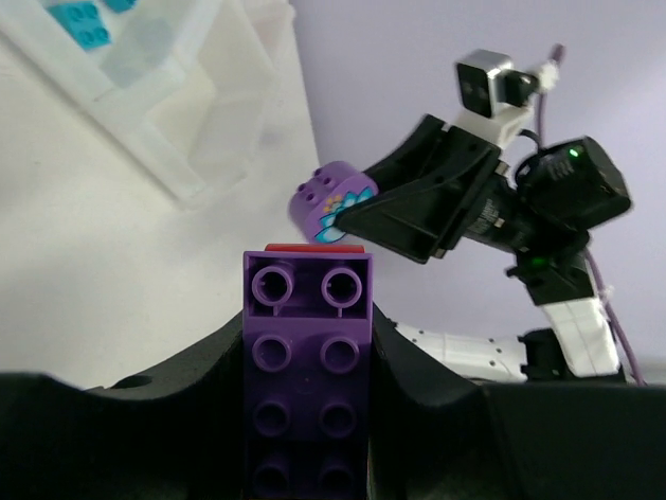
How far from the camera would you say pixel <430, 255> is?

32.0 centimetres

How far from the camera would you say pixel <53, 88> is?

30.7 centimetres

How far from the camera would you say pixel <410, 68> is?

73.0 centimetres

